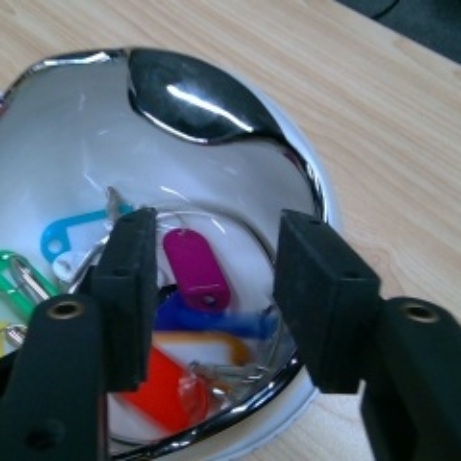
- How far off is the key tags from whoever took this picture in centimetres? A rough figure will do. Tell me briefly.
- The key tags has a depth from the camera of 17 cm.
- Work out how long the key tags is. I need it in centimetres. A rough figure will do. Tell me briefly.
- The longest side of the key tags is approximately 4 cm.
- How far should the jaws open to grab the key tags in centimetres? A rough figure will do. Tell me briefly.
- The true width of the key tags is 2 cm.
